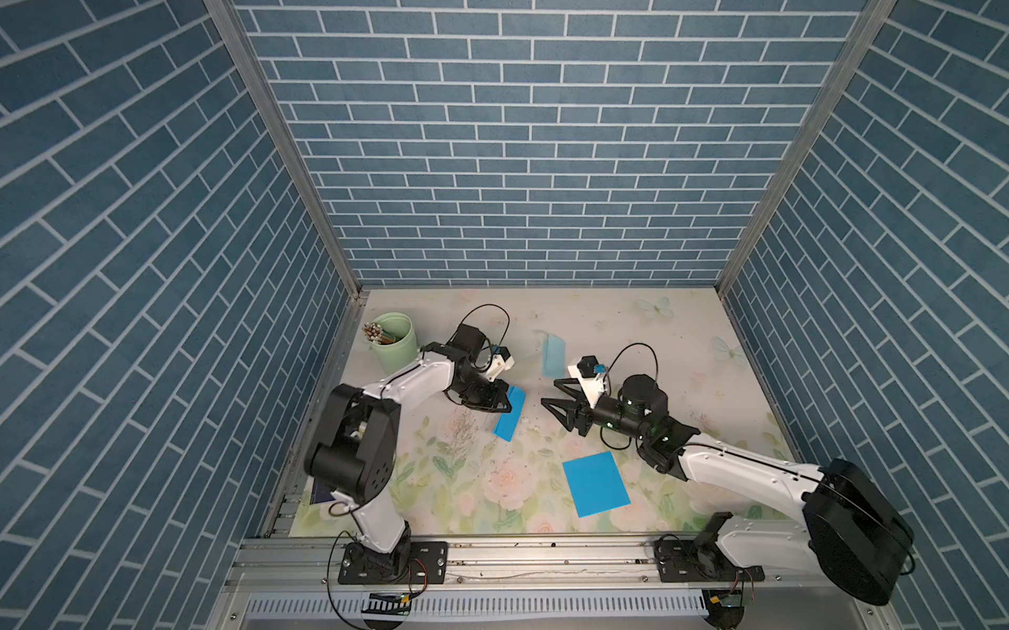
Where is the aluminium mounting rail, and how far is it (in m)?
(604, 560), 0.760 m
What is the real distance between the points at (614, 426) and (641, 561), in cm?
30.7
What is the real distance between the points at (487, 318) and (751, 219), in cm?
79.5
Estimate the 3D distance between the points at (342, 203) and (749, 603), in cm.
126.9
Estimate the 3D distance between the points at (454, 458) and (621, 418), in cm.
41.5
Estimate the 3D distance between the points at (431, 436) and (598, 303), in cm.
64.5
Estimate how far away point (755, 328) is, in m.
1.113
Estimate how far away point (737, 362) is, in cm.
106.8
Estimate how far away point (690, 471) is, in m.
0.592
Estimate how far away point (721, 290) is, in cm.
125.5
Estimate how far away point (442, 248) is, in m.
1.152
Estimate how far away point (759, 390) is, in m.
1.013
